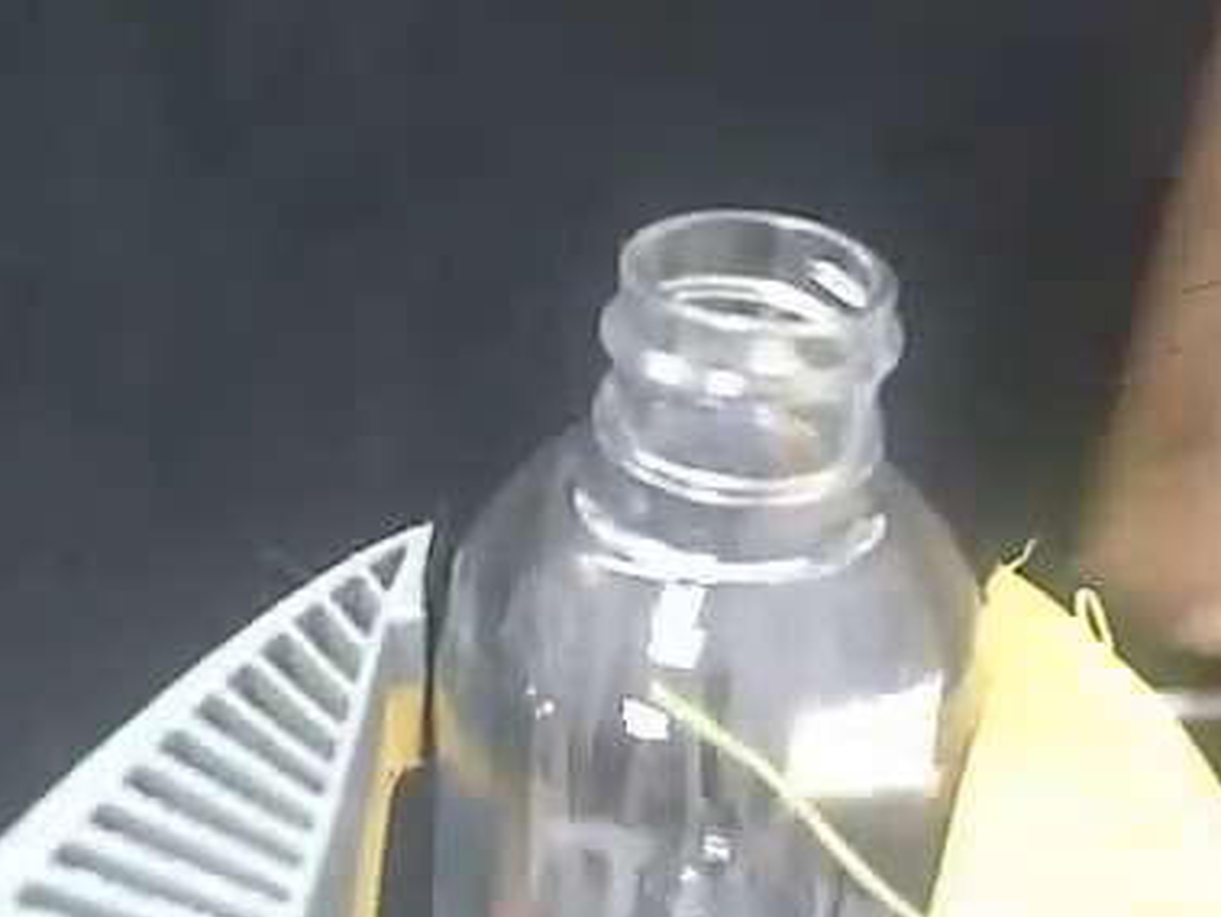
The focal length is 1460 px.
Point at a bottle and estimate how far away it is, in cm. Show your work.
Position in the image: (718, 544)
Edge pixels: (437, 684), (957, 684)
Span in the image = 957 - 437 = 520 px
True span ≈ 4.1 cm
Distance = focal length × true span / span in the image = 1460 × 4.1 / 520 = 11.5 cm
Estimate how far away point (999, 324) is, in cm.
24.7
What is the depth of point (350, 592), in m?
0.12
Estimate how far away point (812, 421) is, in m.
0.10
